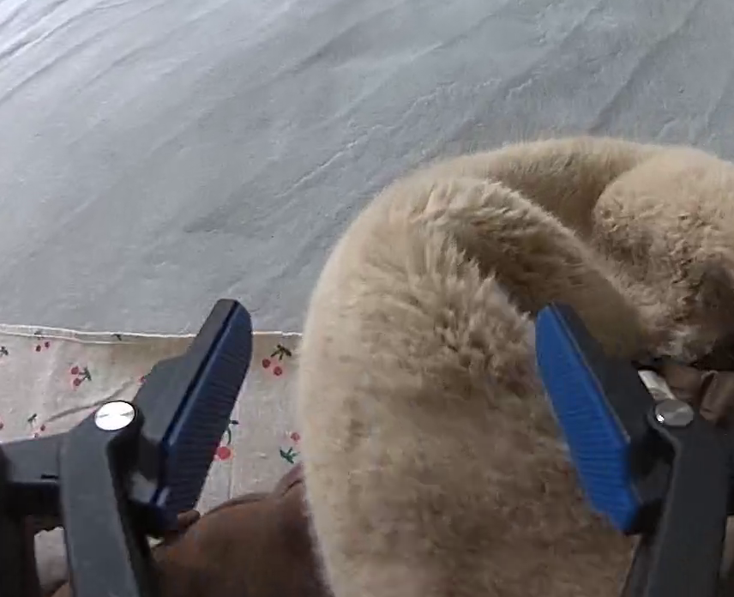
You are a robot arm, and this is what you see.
> Estimate the distance from the camera to the surface at column 344, row 121. In inches, please. Reply in plain English.
Looks like 11 inches.
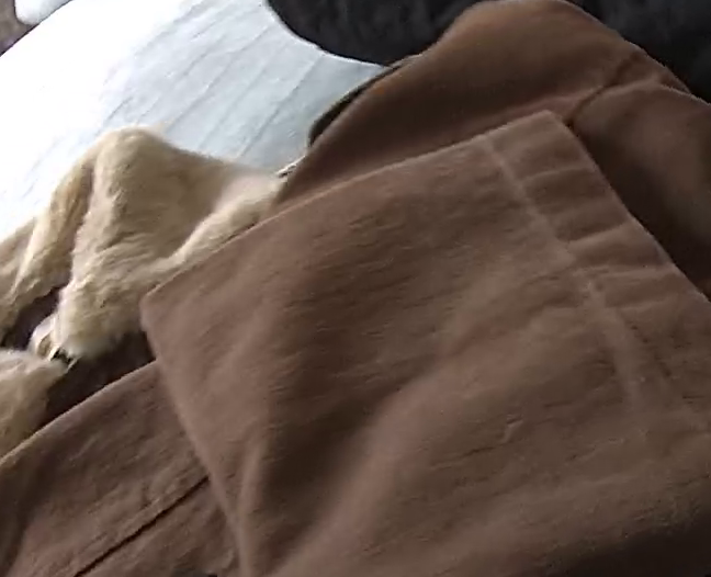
> Estimate the distance from the camera to the surface at column 25, row 238. In inches, please. Reply in plain English.
Looks like 13 inches.
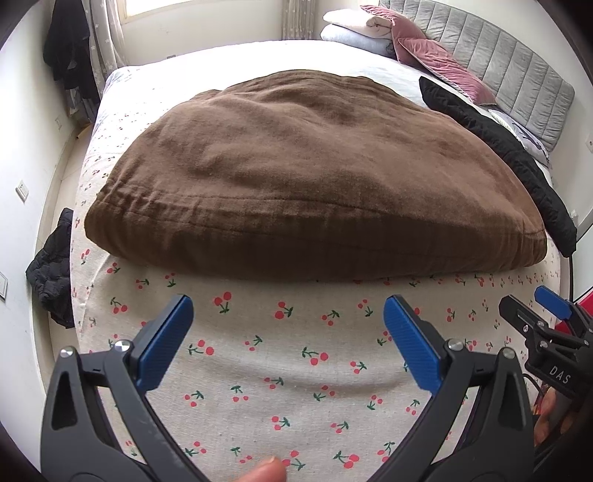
> Estimate the distance from the camera to the surface at column 407, row 96. In inches, please. Reply in plain English.
Looks like 20 inches.
